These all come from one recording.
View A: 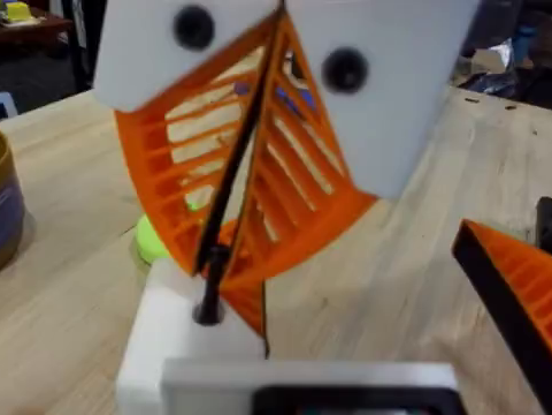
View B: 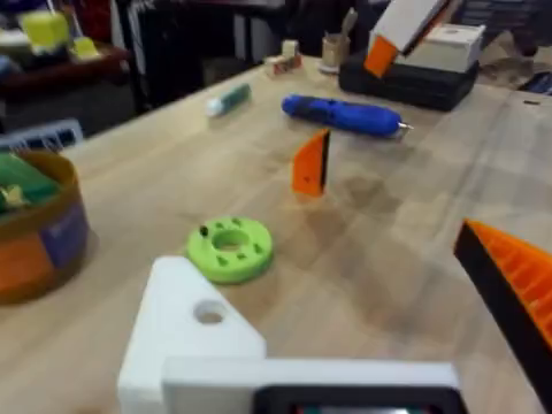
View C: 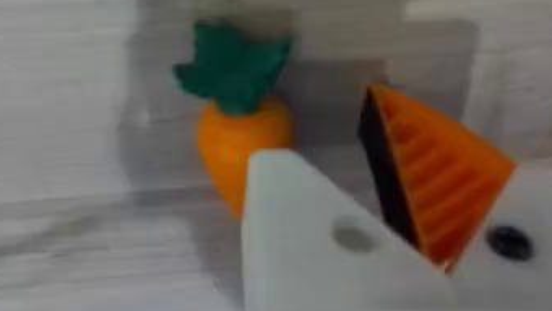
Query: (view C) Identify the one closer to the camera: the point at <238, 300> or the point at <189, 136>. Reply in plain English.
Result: It looks like the point at <189, 136> is nearer.
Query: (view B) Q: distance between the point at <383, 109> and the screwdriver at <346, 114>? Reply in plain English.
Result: Estimated: 57 millimetres.
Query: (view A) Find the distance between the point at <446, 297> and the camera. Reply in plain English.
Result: Roughly 401 millimetres.
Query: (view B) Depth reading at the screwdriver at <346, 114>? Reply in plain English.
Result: Looks like 681 millimetres.
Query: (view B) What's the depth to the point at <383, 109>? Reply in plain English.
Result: Roughly 662 millimetres from the viewpoint.
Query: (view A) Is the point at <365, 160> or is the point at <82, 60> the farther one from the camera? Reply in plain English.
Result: The point at <82, 60>, by depth.
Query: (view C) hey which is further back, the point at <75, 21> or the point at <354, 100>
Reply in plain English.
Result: The point at <354, 100> is deeper.
